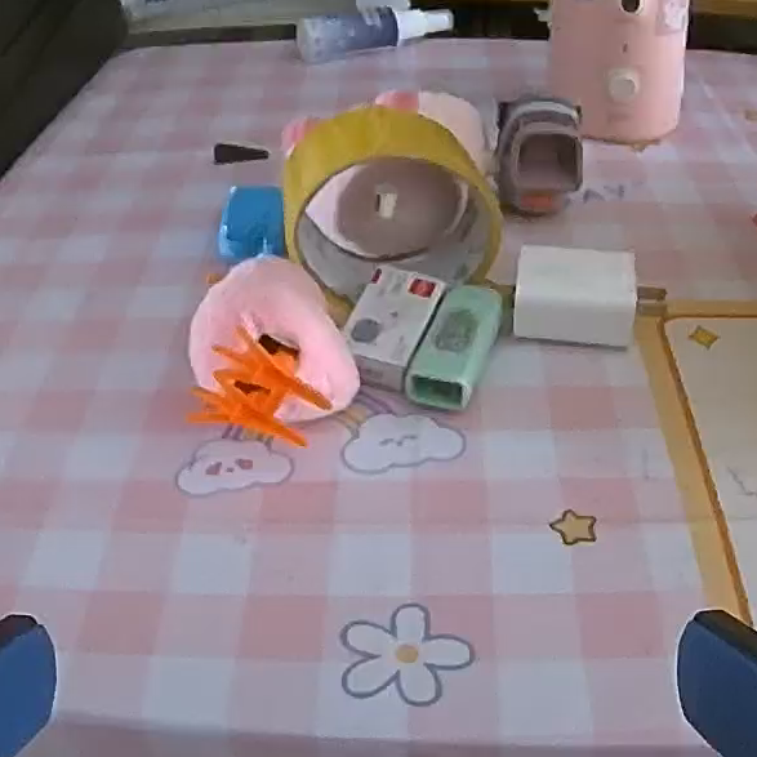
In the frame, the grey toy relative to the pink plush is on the right.
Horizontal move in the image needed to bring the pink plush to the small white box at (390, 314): right.
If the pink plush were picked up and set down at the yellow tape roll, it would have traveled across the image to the right.
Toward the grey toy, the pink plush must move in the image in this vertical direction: up.
